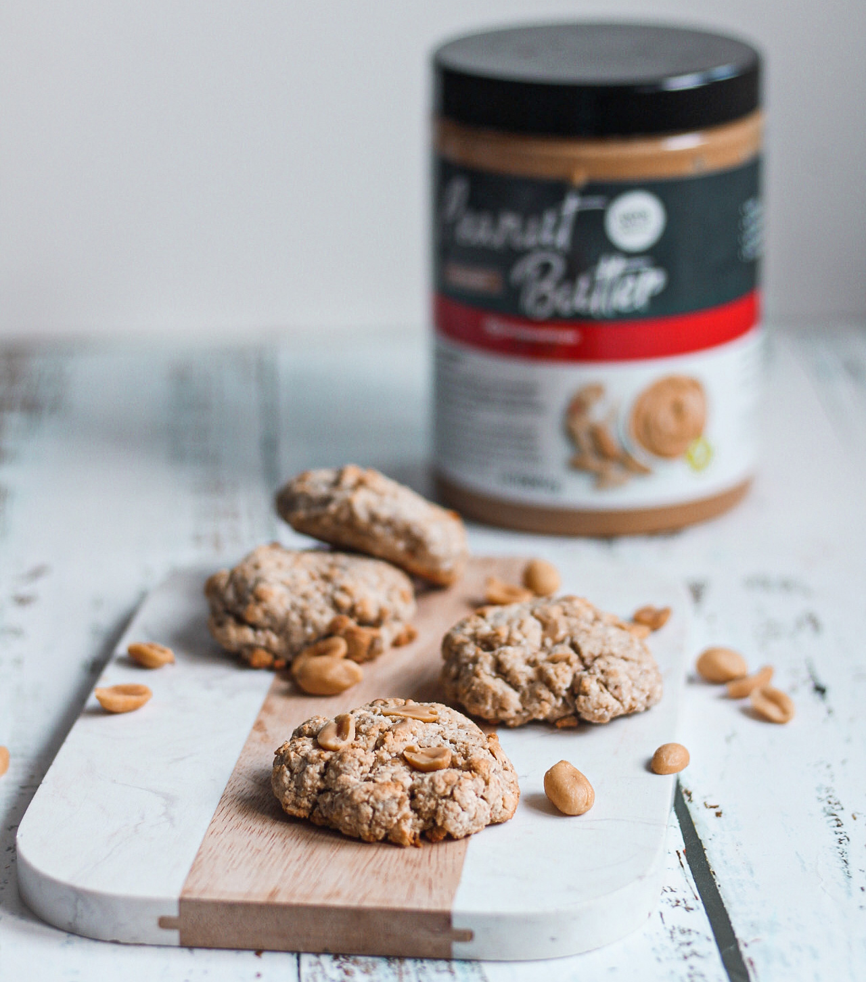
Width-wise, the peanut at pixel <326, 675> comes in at 1 cm.
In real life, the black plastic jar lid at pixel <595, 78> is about 10 cm long.
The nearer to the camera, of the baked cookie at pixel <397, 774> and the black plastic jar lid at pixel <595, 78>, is the baked cookie.
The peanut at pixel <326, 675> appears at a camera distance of 55 cm.
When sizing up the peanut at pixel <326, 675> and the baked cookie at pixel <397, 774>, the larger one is the baked cookie.
